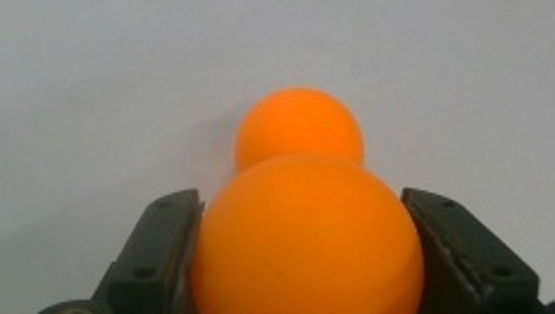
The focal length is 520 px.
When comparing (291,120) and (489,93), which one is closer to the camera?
(291,120)

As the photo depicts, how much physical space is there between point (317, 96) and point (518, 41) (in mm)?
166

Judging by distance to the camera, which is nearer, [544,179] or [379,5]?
[544,179]

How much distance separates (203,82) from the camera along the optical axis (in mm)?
199

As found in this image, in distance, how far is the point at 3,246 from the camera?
0.142 metres

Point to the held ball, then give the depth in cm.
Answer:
[306, 269], 6.8 cm

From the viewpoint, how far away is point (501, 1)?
29.2cm

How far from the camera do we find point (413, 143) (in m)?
0.211

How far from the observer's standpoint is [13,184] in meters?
0.153

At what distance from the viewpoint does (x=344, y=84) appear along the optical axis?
22.0cm

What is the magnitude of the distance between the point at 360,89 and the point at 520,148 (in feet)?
0.242

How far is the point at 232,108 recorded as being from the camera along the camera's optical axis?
0.195m

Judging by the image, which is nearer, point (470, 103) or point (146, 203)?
point (146, 203)

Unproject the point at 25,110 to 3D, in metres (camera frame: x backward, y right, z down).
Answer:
(-0.170, -0.084, -0.015)

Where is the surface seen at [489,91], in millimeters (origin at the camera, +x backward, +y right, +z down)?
(-244, 97, -29)

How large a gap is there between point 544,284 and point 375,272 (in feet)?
0.478

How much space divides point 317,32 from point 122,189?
0.118 meters

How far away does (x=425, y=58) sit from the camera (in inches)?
9.65
